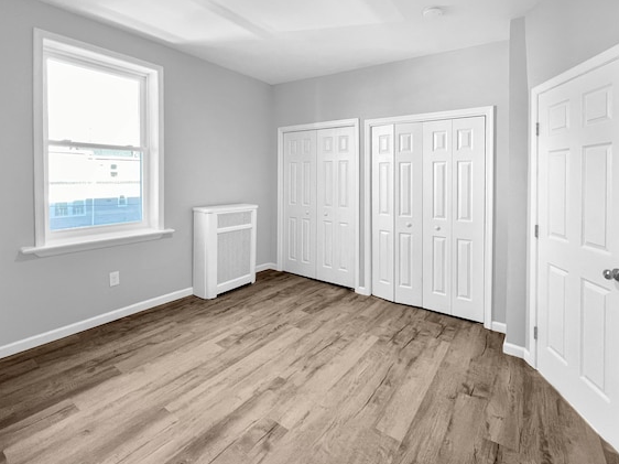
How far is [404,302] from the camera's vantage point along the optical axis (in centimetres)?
414

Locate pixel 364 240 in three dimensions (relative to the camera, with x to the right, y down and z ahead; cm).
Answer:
(64, 11, 451)

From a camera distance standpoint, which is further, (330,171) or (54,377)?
(330,171)

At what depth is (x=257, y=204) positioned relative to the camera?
17.5 ft

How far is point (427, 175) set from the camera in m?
3.86

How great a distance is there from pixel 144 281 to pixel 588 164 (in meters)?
3.79

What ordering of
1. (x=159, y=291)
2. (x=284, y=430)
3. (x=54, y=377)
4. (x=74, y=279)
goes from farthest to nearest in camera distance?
(x=159, y=291) → (x=74, y=279) → (x=54, y=377) → (x=284, y=430)

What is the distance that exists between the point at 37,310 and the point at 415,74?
13.2 feet

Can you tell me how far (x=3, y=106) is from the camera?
2852 millimetres

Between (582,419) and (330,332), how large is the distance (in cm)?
189

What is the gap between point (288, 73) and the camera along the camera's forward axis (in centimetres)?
480

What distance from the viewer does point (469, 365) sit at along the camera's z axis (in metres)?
2.75

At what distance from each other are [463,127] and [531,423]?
258 cm

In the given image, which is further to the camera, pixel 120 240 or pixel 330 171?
pixel 330 171

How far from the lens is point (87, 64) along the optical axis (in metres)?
3.46

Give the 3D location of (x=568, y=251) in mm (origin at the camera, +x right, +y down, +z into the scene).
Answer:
(1573, 120, 2276)

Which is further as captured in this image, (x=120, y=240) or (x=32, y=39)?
(x=120, y=240)

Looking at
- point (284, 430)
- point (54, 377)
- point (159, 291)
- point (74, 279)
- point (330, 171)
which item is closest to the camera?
point (284, 430)

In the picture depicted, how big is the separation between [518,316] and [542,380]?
521mm

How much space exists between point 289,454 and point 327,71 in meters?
4.09

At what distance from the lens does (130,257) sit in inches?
149

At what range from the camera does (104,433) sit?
2.01 meters

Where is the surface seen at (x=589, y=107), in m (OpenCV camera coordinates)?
(1.52, -0.68, 2.06)
